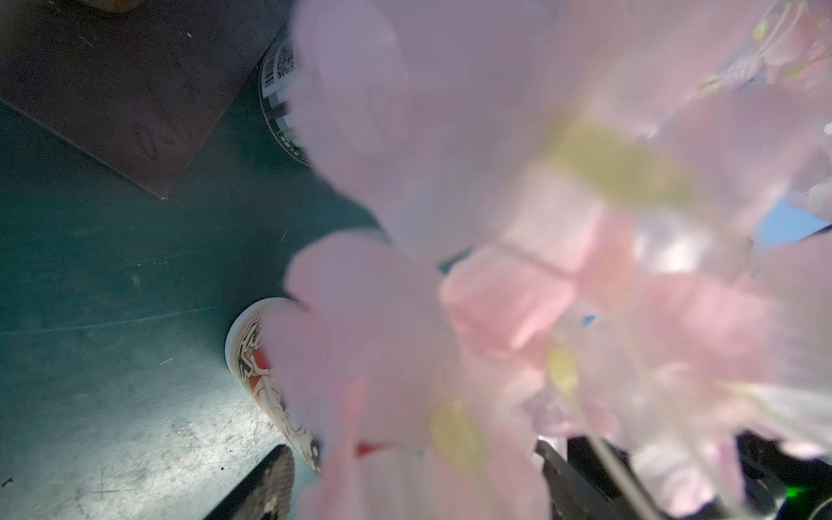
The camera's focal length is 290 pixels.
### How far is the brown board located at 112,90 laterally from where the fingertips are?
left 0.133 metres

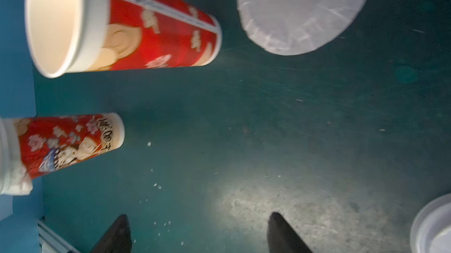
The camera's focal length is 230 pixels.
### How far is the open milk tea cup located at 122,16 laterally from where the fingertips are?
left 0.047 metres

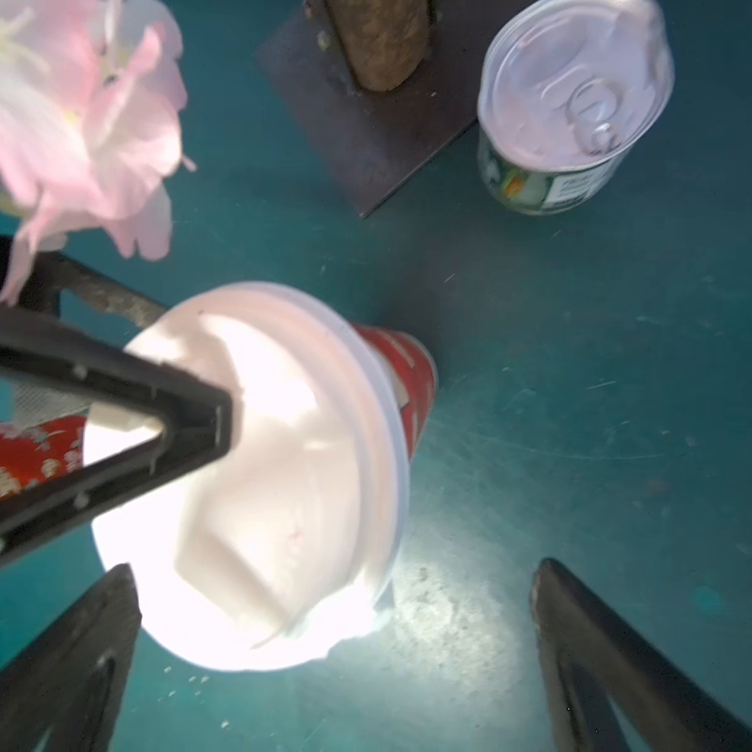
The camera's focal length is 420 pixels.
### How far is the can located at 569,110 laterally from where the fingertips are?
right 0.106 metres

